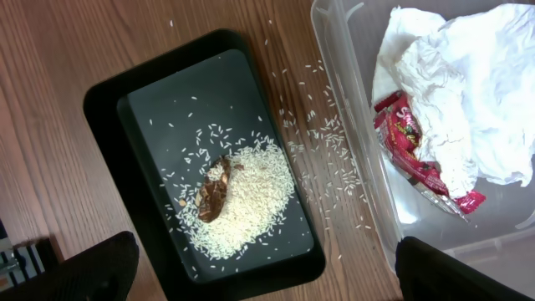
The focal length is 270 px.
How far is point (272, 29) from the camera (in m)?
0.286
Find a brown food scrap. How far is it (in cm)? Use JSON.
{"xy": [214, 187], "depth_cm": 29.6}
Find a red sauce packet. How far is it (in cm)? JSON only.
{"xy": [394, 121], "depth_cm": 26.1}
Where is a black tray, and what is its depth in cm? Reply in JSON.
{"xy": [205, 71], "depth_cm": 29.6}
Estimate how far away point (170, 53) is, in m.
0.264
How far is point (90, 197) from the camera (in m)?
0.338
